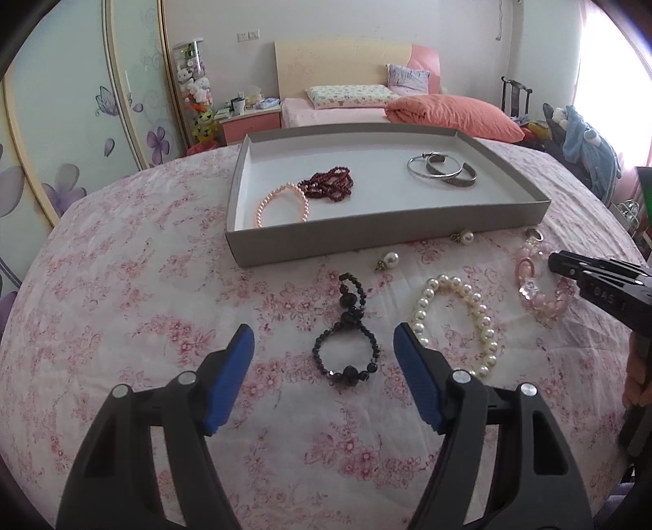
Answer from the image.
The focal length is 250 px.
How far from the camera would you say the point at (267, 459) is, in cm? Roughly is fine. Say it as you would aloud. Ten centimetres
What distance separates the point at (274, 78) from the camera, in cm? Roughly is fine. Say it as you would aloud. One hundred sixty centimetres
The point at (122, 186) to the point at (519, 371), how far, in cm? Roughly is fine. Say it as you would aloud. Fifty-five centimetres
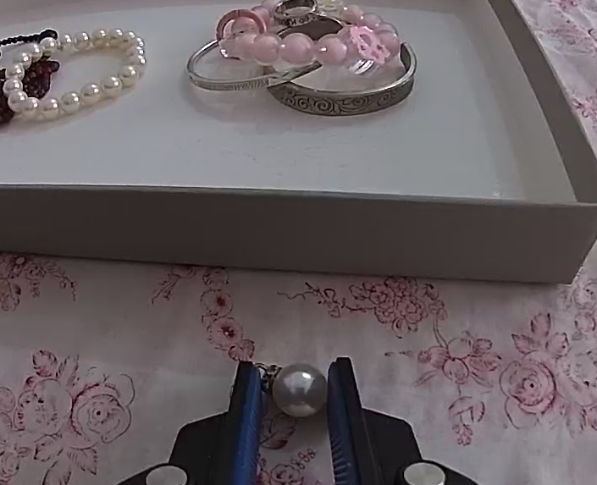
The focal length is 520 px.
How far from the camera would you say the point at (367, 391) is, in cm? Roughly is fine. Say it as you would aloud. Thirteen centimetres
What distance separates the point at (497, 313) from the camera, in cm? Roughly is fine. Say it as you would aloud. Fourteen centimetres
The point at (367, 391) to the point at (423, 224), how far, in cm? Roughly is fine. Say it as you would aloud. Four centimetres
